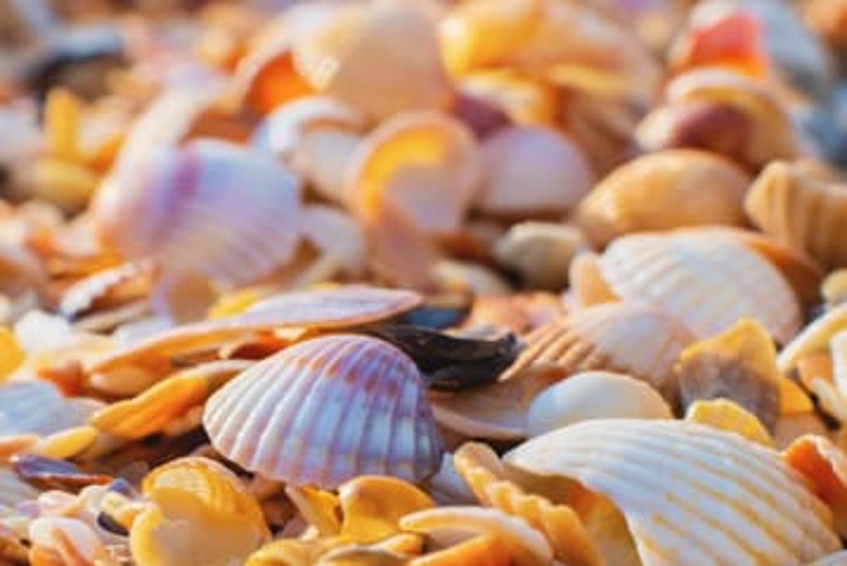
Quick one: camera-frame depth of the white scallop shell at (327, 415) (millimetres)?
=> about 271 mm
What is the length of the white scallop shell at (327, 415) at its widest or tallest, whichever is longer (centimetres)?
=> about 2.4 cm
